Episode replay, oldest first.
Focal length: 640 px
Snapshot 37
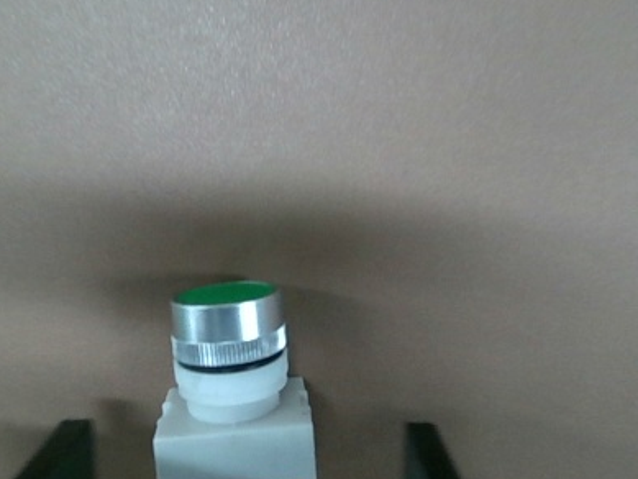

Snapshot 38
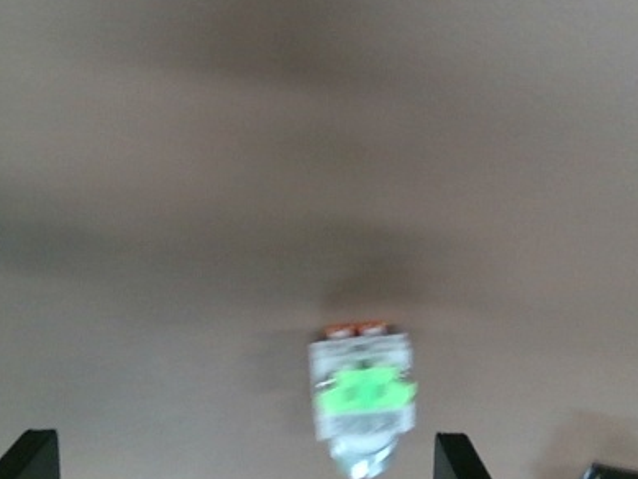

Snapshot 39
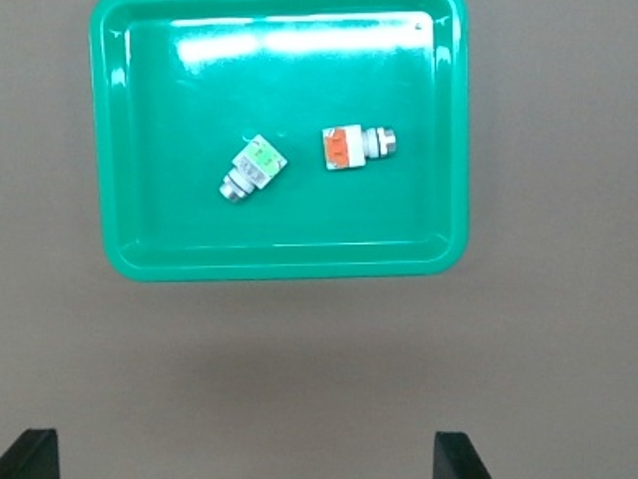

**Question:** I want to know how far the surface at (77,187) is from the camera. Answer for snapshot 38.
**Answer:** 222 mm

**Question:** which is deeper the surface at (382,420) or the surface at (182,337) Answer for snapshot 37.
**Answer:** The surface at (382,420)

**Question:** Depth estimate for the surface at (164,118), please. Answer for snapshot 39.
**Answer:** 581 mm

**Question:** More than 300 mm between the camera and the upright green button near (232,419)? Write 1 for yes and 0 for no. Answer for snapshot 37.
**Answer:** 0

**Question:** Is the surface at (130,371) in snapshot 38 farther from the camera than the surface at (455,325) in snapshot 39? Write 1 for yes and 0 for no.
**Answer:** 0

